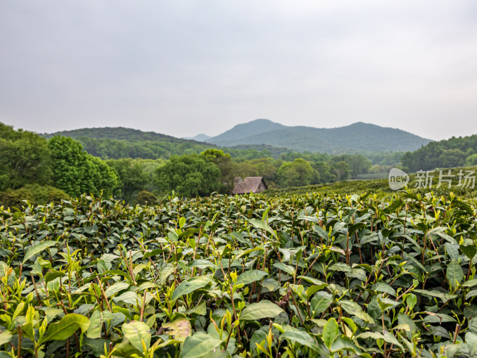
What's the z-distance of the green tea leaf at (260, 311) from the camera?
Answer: 55.5 cm.
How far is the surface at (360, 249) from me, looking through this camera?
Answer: 62.7 cm.
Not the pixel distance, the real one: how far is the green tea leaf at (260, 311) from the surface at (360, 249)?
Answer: 23.0 cm.
